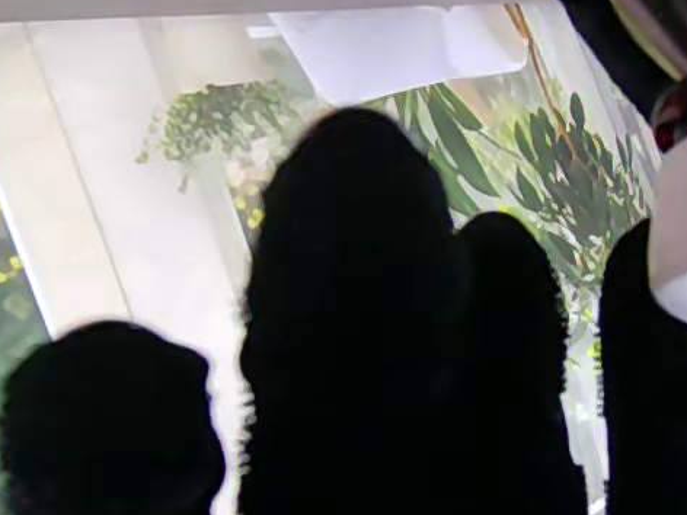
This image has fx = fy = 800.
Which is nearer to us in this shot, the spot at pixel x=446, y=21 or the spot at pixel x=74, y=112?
The spot at pixel x=74, y=112 is in front.
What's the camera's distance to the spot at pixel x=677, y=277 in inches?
Somewhere near 4 inches.
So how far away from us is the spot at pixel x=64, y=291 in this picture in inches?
It's roughly 19 inches from the lens.
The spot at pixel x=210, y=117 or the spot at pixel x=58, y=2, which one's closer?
The spot at pixel x=58, y=2, I think.
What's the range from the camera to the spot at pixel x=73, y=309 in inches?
Depth: 19 inches.
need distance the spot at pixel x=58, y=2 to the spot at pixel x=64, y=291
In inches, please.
approx 6 inches
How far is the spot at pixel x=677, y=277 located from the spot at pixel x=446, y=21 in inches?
It's about 26 inches.
